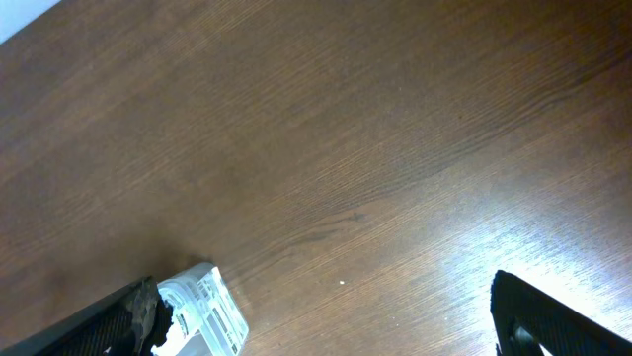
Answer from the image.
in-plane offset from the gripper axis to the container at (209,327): 0.105 metres to the left and 0.201 metres down
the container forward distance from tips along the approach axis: 0.157 metres
